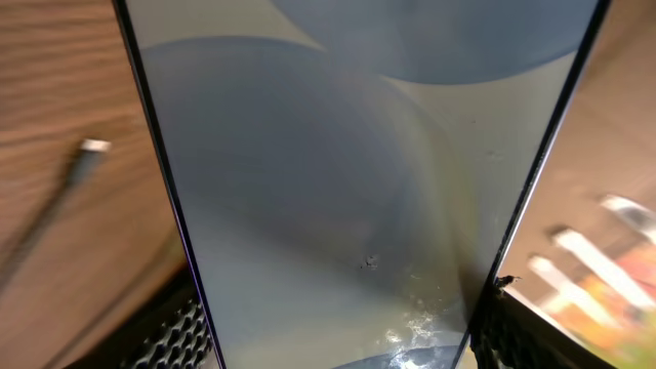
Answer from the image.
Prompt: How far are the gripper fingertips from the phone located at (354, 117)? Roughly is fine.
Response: 6 centimetres.

